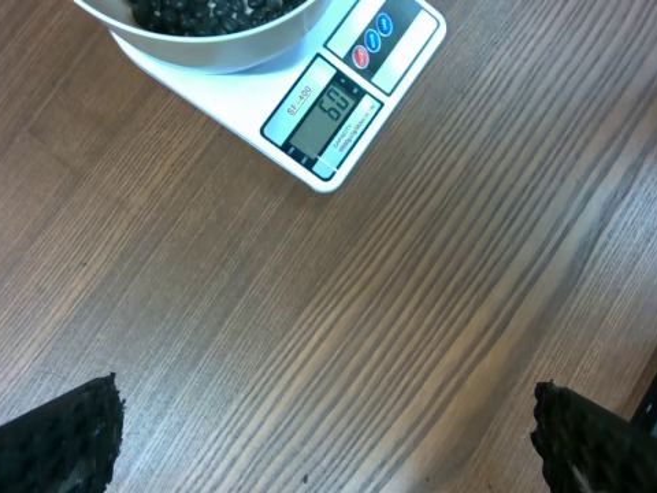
Give me the in-plane correction for aiming the gripper at the bowl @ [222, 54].
=> 57 mm left, 62 mm up.
From the jaws, how far left or right is the scale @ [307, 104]?
=> 20 mm left.
What's the remaining forward stroke to the bowl?
=> 167 mm.
Robot, how far forward along the gripper's axis is the scale from your fingertips?
=> 227 mm.
